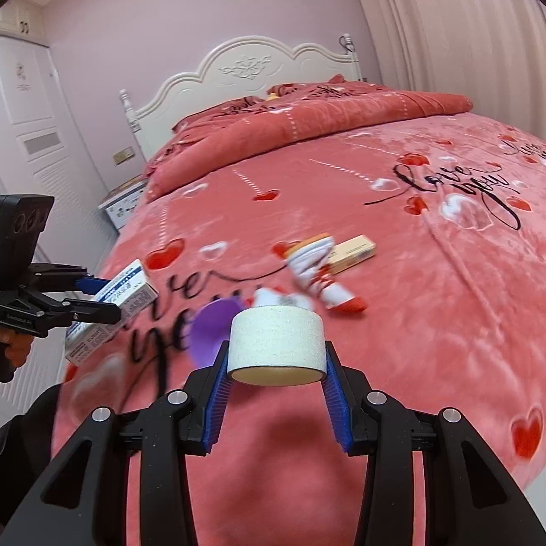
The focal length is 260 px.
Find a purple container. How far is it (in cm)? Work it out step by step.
Pixel: (211, 324)
Edges: (193, 360), (227, 298)
Apparent size = sqrt((227 - 193)^2 + (360 - 298)^2) = 71 px
True size ≈ 6.0 cm
Distance from the camera = focal length * true size / apparent size = 260 * 6.0 / 71 = 22.0 cm
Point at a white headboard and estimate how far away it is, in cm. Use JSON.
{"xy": [247, 65], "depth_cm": 141.9}
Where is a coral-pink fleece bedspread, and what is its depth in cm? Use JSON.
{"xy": [485, 286], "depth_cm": 21.2}
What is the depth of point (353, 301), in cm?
23.1
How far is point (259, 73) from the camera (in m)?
1.48
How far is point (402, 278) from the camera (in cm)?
25.8
